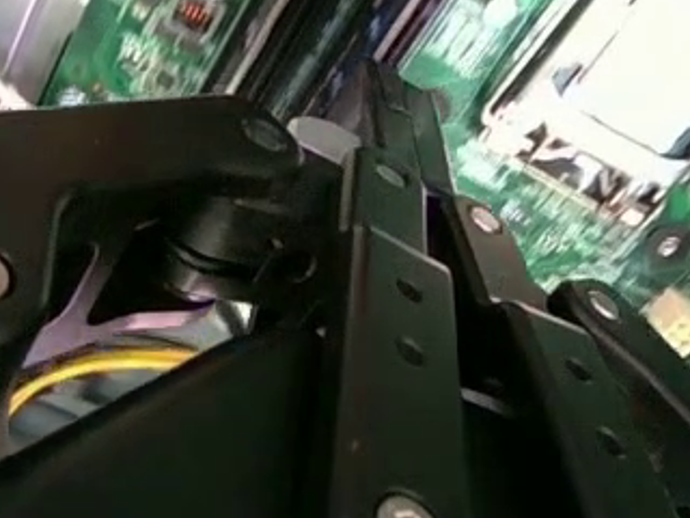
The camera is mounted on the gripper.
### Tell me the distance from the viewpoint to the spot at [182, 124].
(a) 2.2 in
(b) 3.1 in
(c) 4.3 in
c

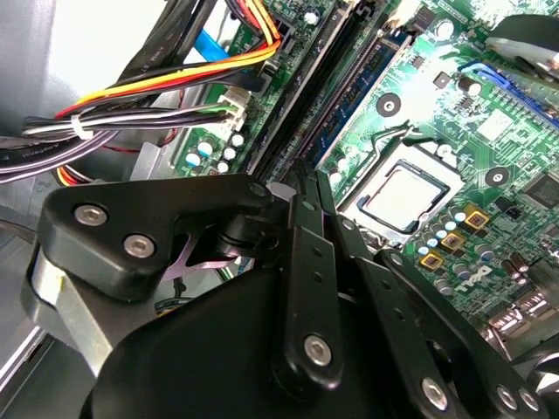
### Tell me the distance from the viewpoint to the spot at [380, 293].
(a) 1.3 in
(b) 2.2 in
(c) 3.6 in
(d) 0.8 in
c

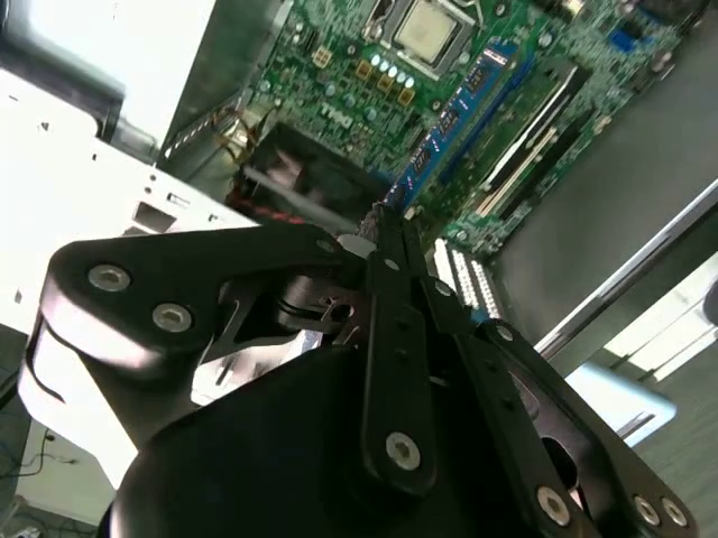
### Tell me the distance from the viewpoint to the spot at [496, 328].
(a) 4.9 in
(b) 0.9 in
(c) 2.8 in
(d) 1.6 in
a

